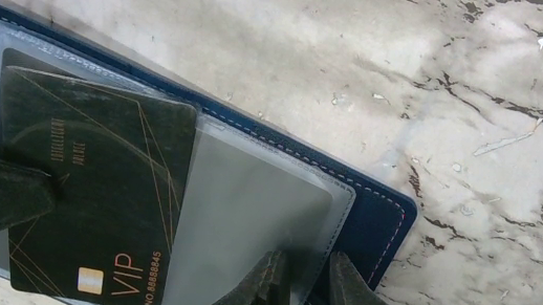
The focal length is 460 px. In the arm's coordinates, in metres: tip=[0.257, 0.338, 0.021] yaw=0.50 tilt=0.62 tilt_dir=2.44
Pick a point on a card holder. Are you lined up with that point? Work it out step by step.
Card holder: at (382, 216)
Where the gripper would land if it went straight down: (310, 258)
Offset right in the image ≈ 0.022 m
Offset up in the image ≈ 0.015 m
Image right, in the arm's axes = (cos(yaw), sin(yaw)) = (cos(0.50), sin(0.50)) = (0.878, 0.479)
Image up, in the arm's axes = (-sin(yaw), cos(yaw)) = (-0.479, 0.878)
Move = offset right × image right + offset up × image up = 0.022 × (0.878, 0.479) + 0.015 × (-0.479, 0.878) = (0.012, 0.024) m
Goal = tip + move = (0.257, 0.338) + (0.012, 0.024) = (0.269, 0.362) m
Length of the move = √(0.012² + 0.024²) = 0.027 m
Lined up (within 0.02 m)? 0.027 ≥ 0.02, so no
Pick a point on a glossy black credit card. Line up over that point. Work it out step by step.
Glossy black credit card: at (107, 135)
Where the gripper would land if it went straight down: (310, 258)
Offset right in the image ≈ -0.063 m
Offset up in the image ≈ 0.041 m
Image right, in the arm's axes = (cos(yaw), sin(yaw)) = (cos(0.50), sin(0.50)) = (0.878, 0.479)
Image up, in the arm's axes = (-sin(yaw), cos(yaw)) = (-0.479, 0.878)
Move = offset right × image right + offset up × image up = -0.063 × (0.878, 0.479) + 0.041 × (-0.479, 0.878) = (-0.075, 0.006) m
Goal = tip + move = (0.257, 0.338) + (-0.075, 0.006) = (0.182, 0.344) m
Length of the move = √((-0.075)² + 0.006²) = 0.075 m
Already lined up (within 0.02 m)? 0.075 ≥ 0.02, so no
